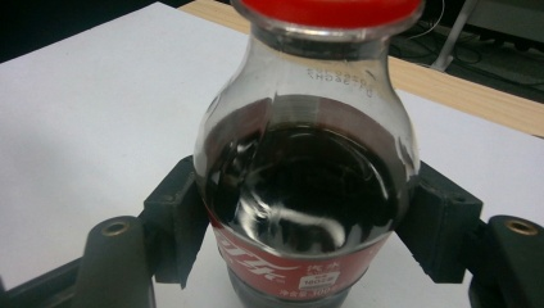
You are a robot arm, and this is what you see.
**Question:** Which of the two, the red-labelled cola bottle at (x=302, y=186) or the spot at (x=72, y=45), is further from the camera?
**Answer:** That's the spot at (x=72, y=45).

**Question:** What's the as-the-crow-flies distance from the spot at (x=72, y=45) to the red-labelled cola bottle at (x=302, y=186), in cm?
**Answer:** About 45.4 cm.

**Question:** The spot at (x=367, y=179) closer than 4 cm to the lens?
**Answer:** No.

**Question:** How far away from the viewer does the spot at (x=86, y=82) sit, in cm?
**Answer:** It's roughly 32.0 cm from the lens.

